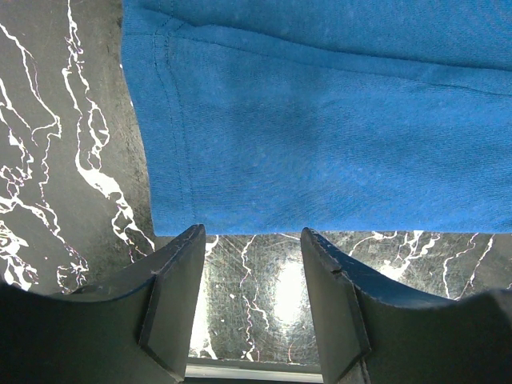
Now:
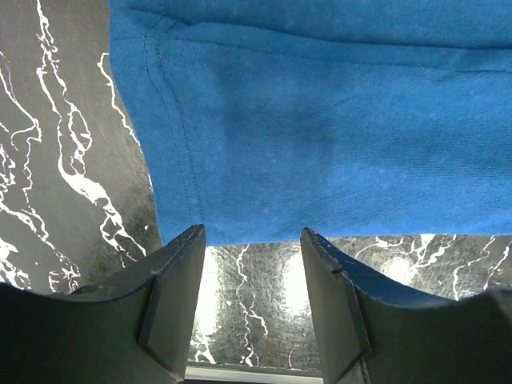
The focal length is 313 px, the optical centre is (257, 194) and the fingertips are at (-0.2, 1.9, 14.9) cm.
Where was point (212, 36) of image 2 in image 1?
[216, 37]
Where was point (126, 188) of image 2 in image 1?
[139, 182]
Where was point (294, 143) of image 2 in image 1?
[283, 140]
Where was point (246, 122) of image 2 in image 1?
[241, 118]
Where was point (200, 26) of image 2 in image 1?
[205, 27]
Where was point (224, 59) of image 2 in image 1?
[225, 59]
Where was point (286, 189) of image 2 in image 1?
[274, 183]
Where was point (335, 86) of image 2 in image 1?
[322, 90]
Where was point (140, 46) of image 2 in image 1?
[150, 42]
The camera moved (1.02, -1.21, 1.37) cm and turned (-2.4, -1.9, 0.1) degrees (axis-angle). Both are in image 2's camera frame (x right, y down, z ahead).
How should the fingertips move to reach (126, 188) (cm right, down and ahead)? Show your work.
Match in image 1: (139, 182)
Lens distortion: small
Without the rotation = (139, 182) rotated by (2.4, 1.9, -0.1) degrees = (150, 169)
Shift in x = 150 - 126 = 24 px
Pixels from centre = 150 - 257 = -107 px
Depth = (focal length * move right - pixels from centre * move ahead) / shift = (313 * 1.02 - (-107) * 1.37) / 24 = (319.26 - (-146.59)) / 24 = 465.85 / 24 = 19.4 cm
Right of the camera = (x - centre x) * depth / focal length = (126 - 257) * 19.4 / 313 = -8.1 cm
Down from the camera = (y - centre y) * depth / focal length = (188 - 194) * 19.4 / 313 = -0.4 cm
From the fingertips = (right, down, depth) - fingertips = (-8.1, -0.4, 19.4) - (-0.2, 1.9, 14.9) = (-7.9, -2.3, 4.5) cm
Would the fingertips close on that exact spot? no
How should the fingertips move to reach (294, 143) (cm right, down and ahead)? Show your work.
Match in image 1: (283, 140)
Lens distortion: small
Without the rotation = (283, 140) rotated by (2.4, 1.9, -0.1) degrees = (294, 126)
Shift in y = 126 - 143 = -17 px
Pixels from centre = 126 - 194 = -68 px
Depth = (focal length * move down - pixels from centre * move ahead) / shift = (313 * (-1.21) - (-68) * 1.37) / (-17) = (-378.73 - (-93.16)) / (-17) = -285.57 / (-17) = 16.8 cm
Right of the camera = (x - centre x) * depth / focal length = (294 - 257) * 16.8 / 313 = 2.0 cm
Down from the camera = (y - centre y) * depth / focal length = (143 - 194) * 16.8 / 313 = -2.7 cm
From the fingertips = (right, down, depth) - fingertips = (2.0, -2.7, 16.8) - (-0.2, 1.9, 14.9) = (2.2, -4.6, 1.9) cm
Would the fingertips close on that exact spot? no
